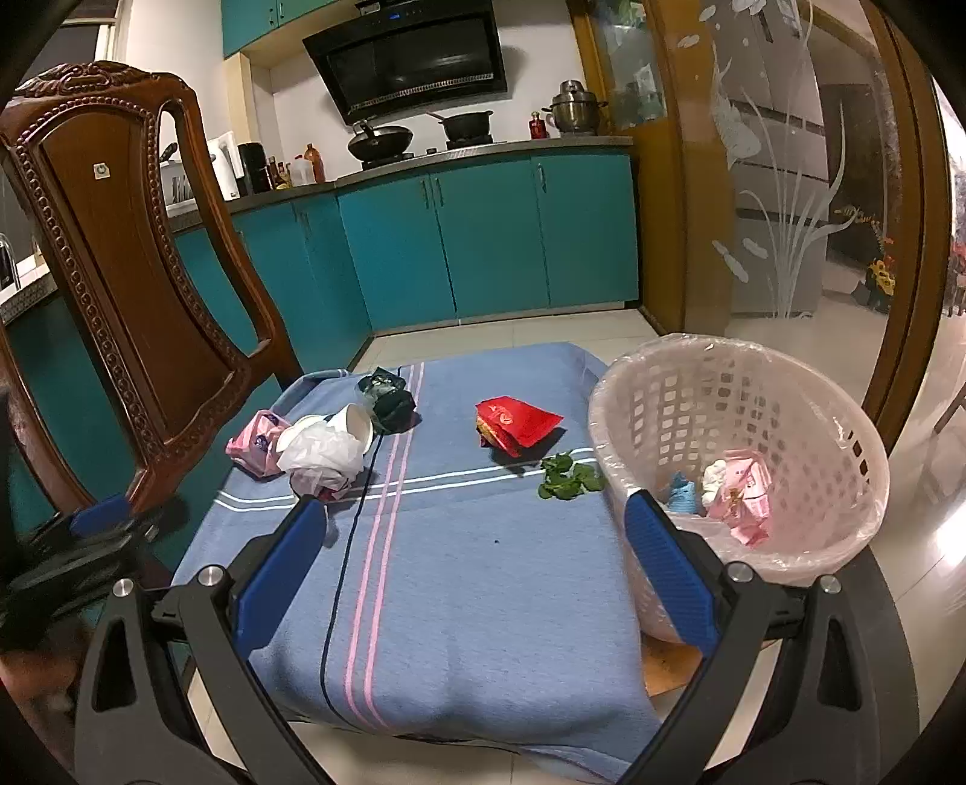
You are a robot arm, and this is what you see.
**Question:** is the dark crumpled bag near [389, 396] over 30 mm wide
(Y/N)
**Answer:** Y.

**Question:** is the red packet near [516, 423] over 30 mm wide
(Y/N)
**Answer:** Y.

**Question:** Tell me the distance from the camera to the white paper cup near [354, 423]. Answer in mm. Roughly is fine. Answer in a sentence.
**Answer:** I'd estimate 347 mm.

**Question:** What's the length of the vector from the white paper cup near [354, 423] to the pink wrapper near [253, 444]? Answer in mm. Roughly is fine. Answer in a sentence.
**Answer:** It's about 118 mm.

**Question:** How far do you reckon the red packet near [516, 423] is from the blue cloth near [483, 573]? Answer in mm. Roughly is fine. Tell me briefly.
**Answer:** About 129 mm apart.

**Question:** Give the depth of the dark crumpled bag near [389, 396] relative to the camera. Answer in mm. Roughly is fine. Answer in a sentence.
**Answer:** Its depth is about 375 mm.

